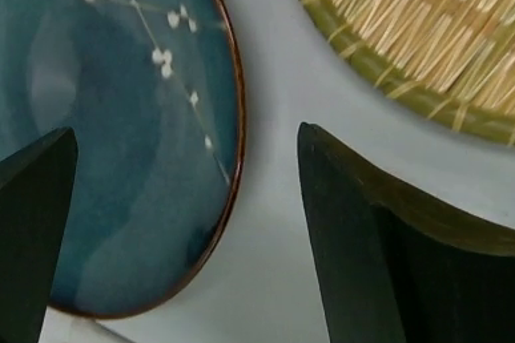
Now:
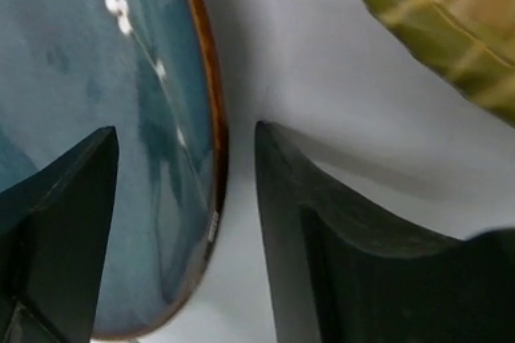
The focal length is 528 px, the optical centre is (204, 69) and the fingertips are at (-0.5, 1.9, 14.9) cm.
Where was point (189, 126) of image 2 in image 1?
[216, 139]
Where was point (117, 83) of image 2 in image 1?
[154, 113]
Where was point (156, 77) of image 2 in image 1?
[189, 104]
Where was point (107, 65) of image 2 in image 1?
[146, 101]
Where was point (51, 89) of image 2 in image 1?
[91, 124]
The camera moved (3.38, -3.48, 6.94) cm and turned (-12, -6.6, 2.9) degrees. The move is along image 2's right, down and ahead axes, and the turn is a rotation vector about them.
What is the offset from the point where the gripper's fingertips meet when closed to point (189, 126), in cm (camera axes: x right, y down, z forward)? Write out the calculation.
In image 1: (216, 139)
Lens distortion: small
Corrected for the turn = (216, 139) rotated by (12, 6.6, -2.9) degrees = (278, 26)
Parallax in y = 26 - 126 = -100 px
Pixels from centre = 26 - 69 = -43 px
Depth = (focal length · move down - pixels from centre · move ahead) / parallax = (528 · (-3.48) - (-43) · 6.94) / (-100) = (-1837.44 - (-298.42)) / (-100) = -1539.02 / (-100) = 15.4 cm
Right of the camera = (x - centre x) · depth / focal length = (189 - 204) · 15.4 / 528 = -0.4 cm
Down from the camera = (y - centre y) · depth / focal length = (126 - 69) · 15.4 / 528 = 1.7 cm
Offset = (right, down, depth) - fingertips = (-0.4, 1.7, 15.4) - (-0.5, 1.9, 14.9) = (0.1, -0.2, 0.5) cm
Between the fingers? yes
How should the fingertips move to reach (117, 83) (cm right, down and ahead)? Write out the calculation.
In image 1: (154, 113)
Lens distortion: small
Corrected for the turn = (154, 113) rotated by (12, 6.6, -2.9) degrees = (215, 3)
Parallax in x = 215 - 117 = 98 px
Pixels from centre = 215 - 204 = 11 px
Depth = (focal length · move right - pixels from centre · move ahead) / parallax = (528 · 3.38 - 11 · 6.94) / 98 = (1784.64 - 76.34) / 98 = 1708.3 / 98 = 17.4 cm
Right of the camera = (x - centre x) · depth / focal length = (117 - 204) · 17.4 / 528 = -2.9 cm
Down from the camera = (y - centre y) · depth / focal length = (83 - 69) · 17.4 / 528 = 0.5 cm
Offset = (right, down, depth) - fingertips = (-2.9, 0.5, 17.4) - (-0.5, 1.9, 14.9) = (-2.4, -1.4, 2.5) cm
Between the fingers? no
